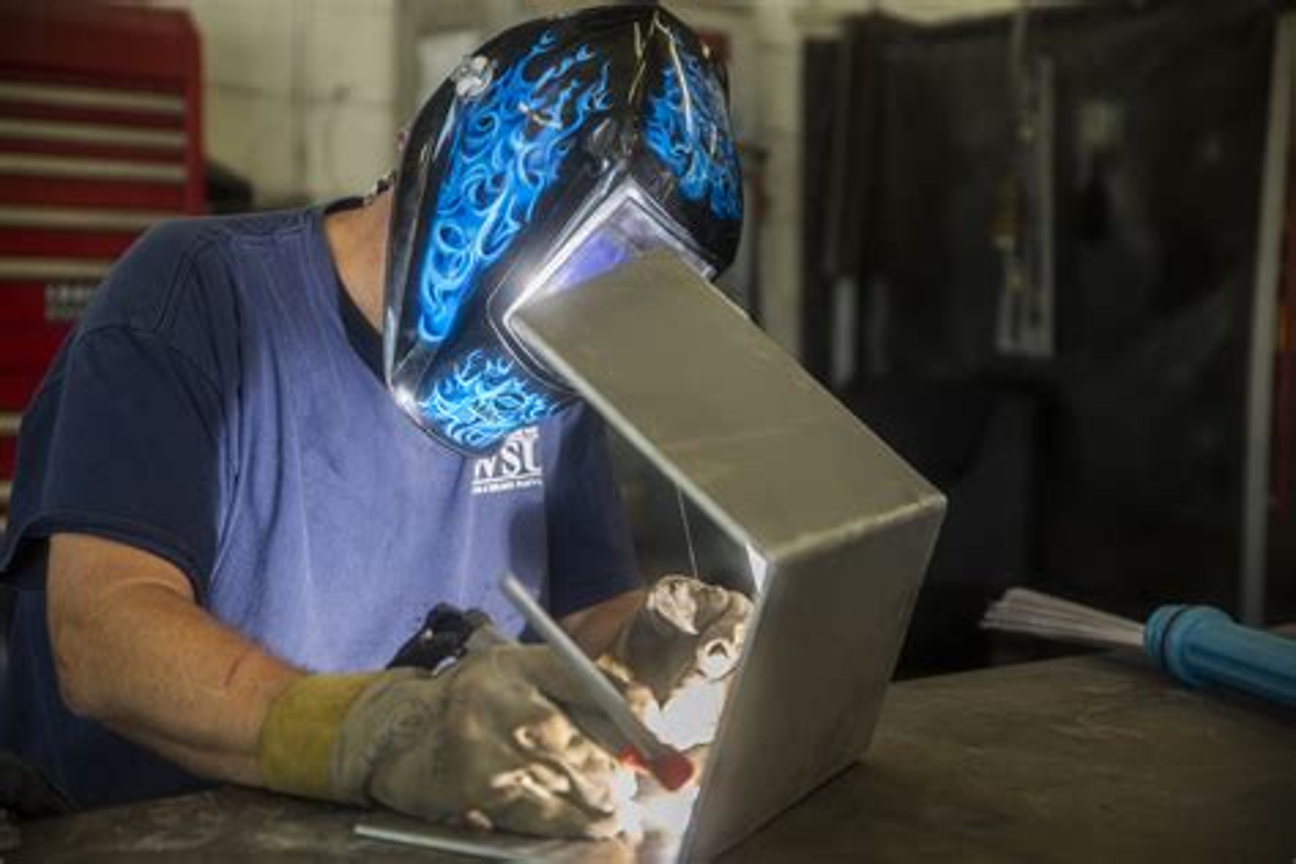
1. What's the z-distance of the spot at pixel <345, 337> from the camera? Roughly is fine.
The depth is 87 inches.
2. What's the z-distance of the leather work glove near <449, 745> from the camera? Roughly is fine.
The depth is 65 inches.
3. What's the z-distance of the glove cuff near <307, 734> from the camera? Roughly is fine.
The depth is 68 inches.
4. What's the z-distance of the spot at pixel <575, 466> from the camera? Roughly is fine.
The depth is 98 inches.
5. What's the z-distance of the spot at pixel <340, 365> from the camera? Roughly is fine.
The depth is 87 inches.
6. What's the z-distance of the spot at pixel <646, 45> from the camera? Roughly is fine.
The depth is 77 inches.
